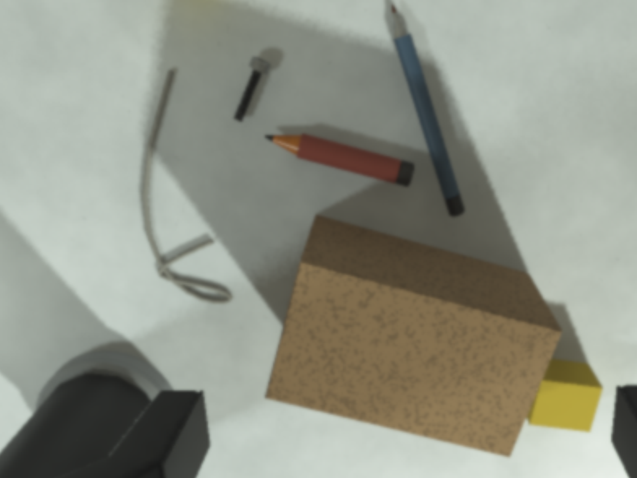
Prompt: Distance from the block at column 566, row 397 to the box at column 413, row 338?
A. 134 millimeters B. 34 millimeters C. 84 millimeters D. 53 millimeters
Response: A

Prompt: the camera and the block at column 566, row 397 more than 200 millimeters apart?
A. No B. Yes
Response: B

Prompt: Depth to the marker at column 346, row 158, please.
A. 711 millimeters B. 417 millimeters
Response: B

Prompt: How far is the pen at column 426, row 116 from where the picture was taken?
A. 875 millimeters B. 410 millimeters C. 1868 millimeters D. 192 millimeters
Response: B

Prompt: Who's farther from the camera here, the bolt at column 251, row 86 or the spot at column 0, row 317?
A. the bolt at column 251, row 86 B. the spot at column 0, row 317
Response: B

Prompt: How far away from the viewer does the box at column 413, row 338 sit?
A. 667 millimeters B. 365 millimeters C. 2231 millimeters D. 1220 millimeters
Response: B

